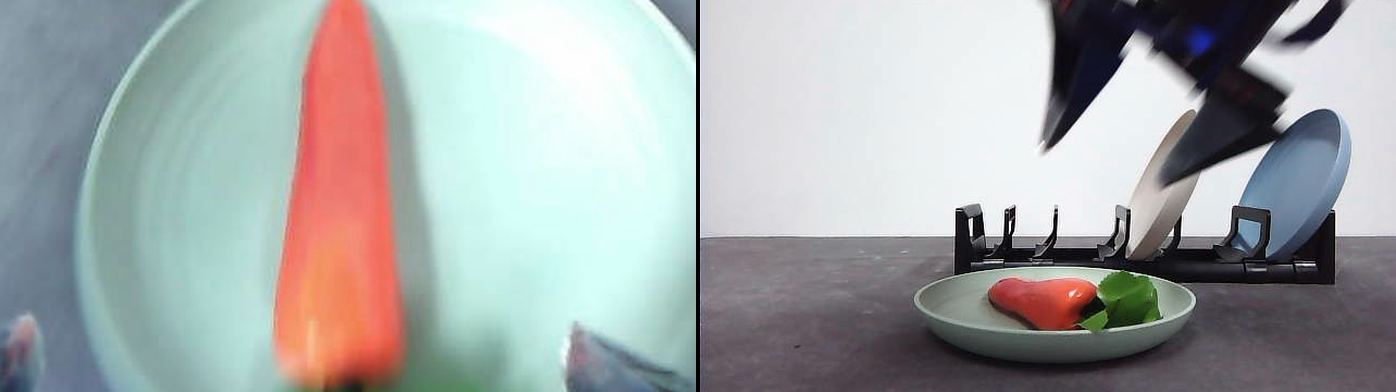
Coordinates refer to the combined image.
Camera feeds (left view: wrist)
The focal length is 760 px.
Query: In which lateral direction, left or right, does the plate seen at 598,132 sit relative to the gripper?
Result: right
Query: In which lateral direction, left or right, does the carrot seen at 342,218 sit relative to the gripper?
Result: right
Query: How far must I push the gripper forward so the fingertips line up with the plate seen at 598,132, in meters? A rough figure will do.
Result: 0.12 meters
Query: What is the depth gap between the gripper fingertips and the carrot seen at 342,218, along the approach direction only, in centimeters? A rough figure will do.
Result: 9 centimeters
